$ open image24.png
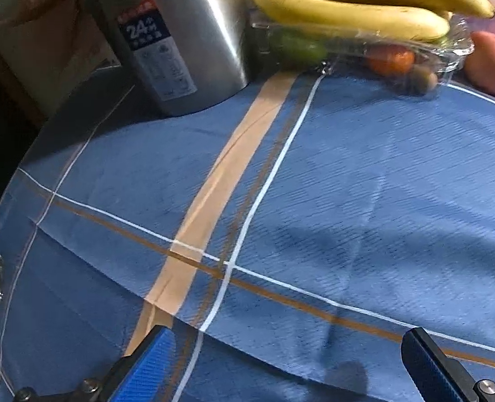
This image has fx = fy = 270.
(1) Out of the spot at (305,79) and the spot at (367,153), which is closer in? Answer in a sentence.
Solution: When the spot at (305,79) and the spot at (367,153) are compared by distance to the camera, the closer is the spot at (367,153).
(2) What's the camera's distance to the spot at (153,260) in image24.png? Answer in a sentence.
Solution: In camera coordinates, the spot at (153,260) in image24.png has a depth of 166 mm.
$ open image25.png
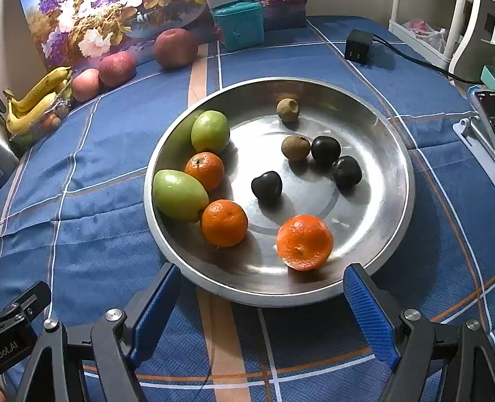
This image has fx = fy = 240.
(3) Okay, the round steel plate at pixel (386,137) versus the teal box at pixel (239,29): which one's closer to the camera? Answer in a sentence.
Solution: Comparing the round steel plate at pixel (386,137) and the teal box at pixel (239,29), the smaller distance from the camera belongs to the round steel plate.
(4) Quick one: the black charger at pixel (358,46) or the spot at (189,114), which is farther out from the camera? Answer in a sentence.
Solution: Measured from the camera, the farther of the spot at (189,114) and the black charger at pixel (358,46) is the black charger at pixel (358,46).
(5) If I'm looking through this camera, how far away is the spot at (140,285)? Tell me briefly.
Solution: The camera depth at the spot at (140,285) is 185 mm.
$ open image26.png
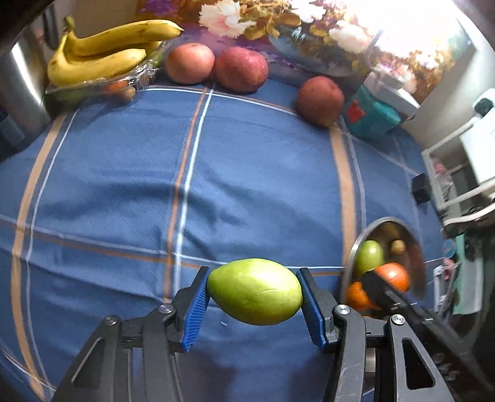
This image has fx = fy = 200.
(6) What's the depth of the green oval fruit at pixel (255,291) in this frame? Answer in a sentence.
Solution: The distance between the lens and the green oval fruit at pixel (255,291) is 90 mm.
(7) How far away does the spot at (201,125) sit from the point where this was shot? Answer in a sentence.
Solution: From the viewpoint of this photo, the spot at (201,125) is 225 mm away.
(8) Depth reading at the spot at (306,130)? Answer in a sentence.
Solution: Measured from the camera, the spot at (306,130) is 270 mm away.
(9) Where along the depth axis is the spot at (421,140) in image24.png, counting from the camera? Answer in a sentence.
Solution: Relative to the camera, the spot at (421,140) in image24.png sits at a depth of 161 mm.
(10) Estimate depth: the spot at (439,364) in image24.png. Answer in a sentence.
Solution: The camera sees the spot at (439,364) in image24.png at a depth of 62 mm.
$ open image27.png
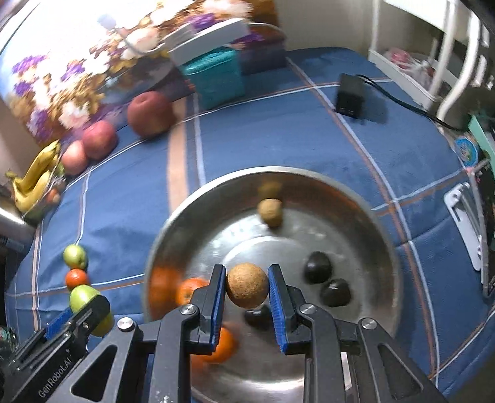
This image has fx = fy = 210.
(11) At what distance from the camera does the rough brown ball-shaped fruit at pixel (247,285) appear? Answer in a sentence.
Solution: From the viewpoint of this photo, the rough brown ball-shaped fruit at pixel (247,285) is 105 mm away.
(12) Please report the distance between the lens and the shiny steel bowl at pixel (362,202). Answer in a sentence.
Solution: The shiny steel bowl at pixel (362,202) has a depth from the camera of 162 mm.
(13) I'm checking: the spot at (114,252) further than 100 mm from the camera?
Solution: yes
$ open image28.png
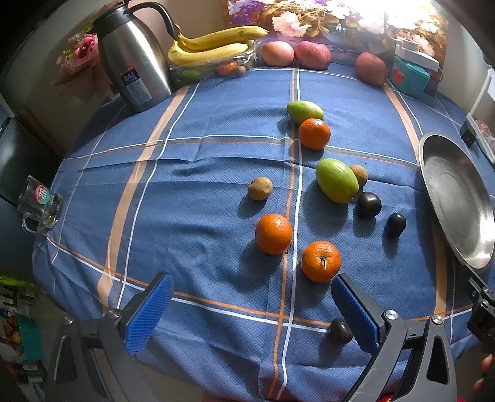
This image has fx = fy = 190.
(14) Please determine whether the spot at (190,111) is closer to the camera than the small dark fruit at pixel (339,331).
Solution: no
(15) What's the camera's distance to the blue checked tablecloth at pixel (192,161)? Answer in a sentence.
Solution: In this image, the depth of the blue checked tablecloth at pixel (192,161) is roughly 236 mm.
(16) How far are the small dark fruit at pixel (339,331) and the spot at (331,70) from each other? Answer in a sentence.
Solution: The spot at (331,70) lies at a distance from the small dark fruit at pixel (339,331) of about 463 mm.
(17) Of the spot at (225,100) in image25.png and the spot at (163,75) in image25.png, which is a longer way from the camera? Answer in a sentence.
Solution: Looking at the spot at (225,100) in image25.png and the spot at (163,75) in image25.png, the one further back is the spot at (163,75) in image25.png.
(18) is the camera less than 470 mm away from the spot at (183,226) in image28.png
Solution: yes
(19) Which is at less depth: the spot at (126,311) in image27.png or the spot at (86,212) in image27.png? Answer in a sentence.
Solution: Between the spot at (126,311) in image27.png and the spot at (86,212) in image27.png, the one that comes first in depth is the spot at (126,311) in image27.png.
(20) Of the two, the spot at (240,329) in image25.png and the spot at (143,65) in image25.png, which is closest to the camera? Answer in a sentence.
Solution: Checking the spot at (240,329) in image25.png against the spot at (143,65) in image25.png, the one with less depth is the spot at (240,329) in image25.png.
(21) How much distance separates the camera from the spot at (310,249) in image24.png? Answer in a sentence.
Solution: Looking through the camera, the spot at (310,249) in image24.png is about 142 mm away.
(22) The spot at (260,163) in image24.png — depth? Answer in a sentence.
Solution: The spot at (260,163) in image24.png sits 183 mm from the camera.
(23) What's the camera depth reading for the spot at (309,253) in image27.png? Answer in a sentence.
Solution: From where the picture was taken, the spot at (309,253) in image27.png is about 184 mm away.
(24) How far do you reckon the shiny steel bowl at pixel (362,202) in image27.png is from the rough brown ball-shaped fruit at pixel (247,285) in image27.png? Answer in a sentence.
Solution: From the shiny steel bowl at pixel (362,202) in image27.png to the rough brown ball-shaped fruit at pixel (247,285) in image27.png it is 126 mm.
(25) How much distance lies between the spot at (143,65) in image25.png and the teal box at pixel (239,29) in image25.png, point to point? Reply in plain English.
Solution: Straight-line distance, the spot at (143,65) in image25.png to the teal box at pixel (239,29) in image25.png: 212 mm.
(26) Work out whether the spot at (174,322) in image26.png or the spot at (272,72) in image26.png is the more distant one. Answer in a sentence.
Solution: Of the pair the spot at (174,322) in image26.png and the spot at (272,72) in image26.png, the one farther out is the spot at (272,72) in image26.png.
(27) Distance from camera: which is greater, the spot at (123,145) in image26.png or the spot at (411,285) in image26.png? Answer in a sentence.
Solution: Out of the spot at (123,145) in image26.png and the spot at (411,285) in image26.png, the one further from the camera is the spot at (411,285) in image26.png.
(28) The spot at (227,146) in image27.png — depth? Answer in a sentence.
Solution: The spot at (227,146) in image27.png has a depth from the camera of 255 mm.
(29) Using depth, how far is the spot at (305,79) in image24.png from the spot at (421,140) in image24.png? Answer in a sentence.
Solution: The distance from the spot at (305,79) in image24.png to the spot at (421,140) in image24.png is 112 mm.
